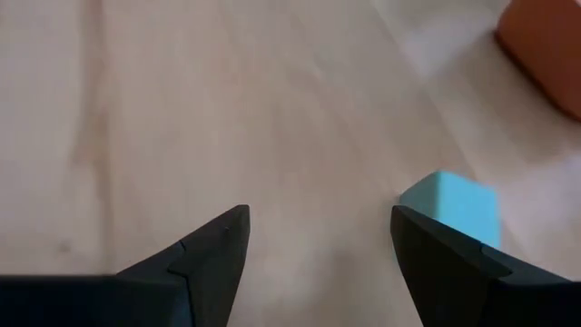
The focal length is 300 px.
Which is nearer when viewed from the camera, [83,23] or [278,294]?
[278,294]

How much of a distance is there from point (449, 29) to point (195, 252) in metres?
0.271

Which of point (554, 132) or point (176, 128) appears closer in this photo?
point (176, 128)

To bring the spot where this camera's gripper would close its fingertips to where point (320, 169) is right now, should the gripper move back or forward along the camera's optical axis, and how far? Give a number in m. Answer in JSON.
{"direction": "forward", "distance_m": 0.037}

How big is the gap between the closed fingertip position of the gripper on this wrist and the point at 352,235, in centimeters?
3.2

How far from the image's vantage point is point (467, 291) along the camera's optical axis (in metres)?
0.065

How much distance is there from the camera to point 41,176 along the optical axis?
0.112 m

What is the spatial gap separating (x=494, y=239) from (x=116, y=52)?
0.193 m

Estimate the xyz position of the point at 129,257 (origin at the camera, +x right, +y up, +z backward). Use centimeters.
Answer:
(-5.9, -3.4, -10.6)

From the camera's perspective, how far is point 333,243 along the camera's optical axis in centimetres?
12.9

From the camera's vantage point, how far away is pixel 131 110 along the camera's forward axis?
13.4 centimetres

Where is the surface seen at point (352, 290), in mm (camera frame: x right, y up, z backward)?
(25, -52, -122)

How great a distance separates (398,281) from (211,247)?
0.092m

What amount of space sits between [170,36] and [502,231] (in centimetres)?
21.0

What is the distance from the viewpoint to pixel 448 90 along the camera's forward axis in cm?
20.4

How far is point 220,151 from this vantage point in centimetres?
13.6

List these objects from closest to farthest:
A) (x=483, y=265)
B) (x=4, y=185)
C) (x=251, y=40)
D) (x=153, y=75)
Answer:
(x=483, y=265)
(x=4, y=185)
(x=153, y=75)
(x=251, y=40)

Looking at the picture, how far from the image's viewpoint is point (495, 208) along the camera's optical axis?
12.4 cm

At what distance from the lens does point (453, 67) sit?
22.0cm

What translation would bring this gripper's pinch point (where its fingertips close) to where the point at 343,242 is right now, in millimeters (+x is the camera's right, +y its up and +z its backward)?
(12, -16, -21)

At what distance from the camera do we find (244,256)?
0.324 feet

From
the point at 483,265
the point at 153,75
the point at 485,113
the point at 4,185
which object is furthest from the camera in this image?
the point at 485,113

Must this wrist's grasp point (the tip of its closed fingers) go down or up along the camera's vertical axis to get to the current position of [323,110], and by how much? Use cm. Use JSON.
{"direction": "up", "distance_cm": 4.9}

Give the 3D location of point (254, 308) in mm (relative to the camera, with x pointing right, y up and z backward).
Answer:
(-14, -53, -109)

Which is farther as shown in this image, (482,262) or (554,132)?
(554,132)

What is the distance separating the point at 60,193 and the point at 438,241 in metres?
0.131

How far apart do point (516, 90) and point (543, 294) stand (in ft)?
0.781
